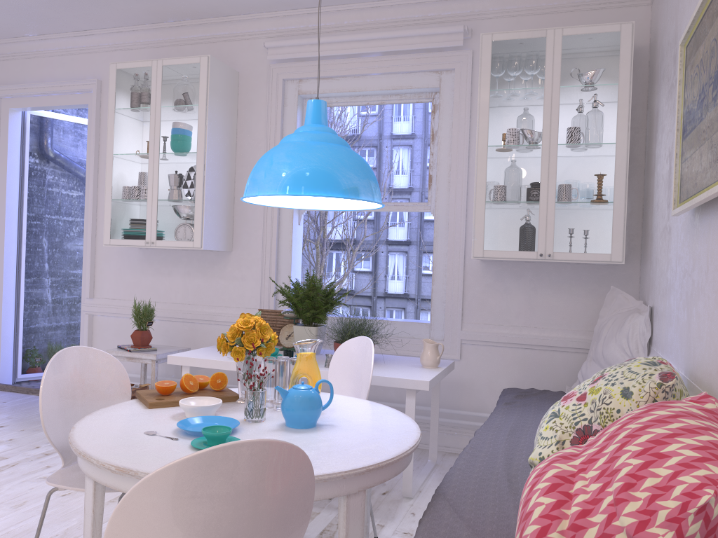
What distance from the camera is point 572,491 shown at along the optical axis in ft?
4.42

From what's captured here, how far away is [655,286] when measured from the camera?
10.1ft

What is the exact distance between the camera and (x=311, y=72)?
4.36 meters

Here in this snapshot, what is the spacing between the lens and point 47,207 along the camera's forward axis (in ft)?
18.5

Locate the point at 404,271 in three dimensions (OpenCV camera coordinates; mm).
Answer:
(560, 30, 7577)

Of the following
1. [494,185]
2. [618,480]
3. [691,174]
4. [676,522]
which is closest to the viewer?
[676,522]

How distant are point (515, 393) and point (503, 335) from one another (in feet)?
1.78

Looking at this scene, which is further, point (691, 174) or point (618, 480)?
point (691, 174)

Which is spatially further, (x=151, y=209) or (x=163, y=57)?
(x=163, y=57)

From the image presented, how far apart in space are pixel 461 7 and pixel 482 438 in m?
2.80

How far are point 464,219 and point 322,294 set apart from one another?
41.5 inches

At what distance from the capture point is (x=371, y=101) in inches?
172

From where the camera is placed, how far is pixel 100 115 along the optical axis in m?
4.93

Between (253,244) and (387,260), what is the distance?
334 centimetres

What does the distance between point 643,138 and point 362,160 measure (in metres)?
2.17

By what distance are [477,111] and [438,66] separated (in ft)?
1.32

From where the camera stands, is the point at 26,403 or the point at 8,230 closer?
the point at 26,403

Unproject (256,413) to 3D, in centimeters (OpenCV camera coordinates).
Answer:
(-34, 49, 210)

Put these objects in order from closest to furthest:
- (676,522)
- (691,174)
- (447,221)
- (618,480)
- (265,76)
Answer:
(676,522)
(618,480)
(691,174)
(447,221)
(265,76)

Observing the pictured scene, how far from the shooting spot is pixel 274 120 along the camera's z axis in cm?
444

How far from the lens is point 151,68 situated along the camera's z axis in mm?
4307

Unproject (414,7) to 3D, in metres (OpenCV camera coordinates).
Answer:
(0.36, -1.73, 4.10)

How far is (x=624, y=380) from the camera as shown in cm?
187
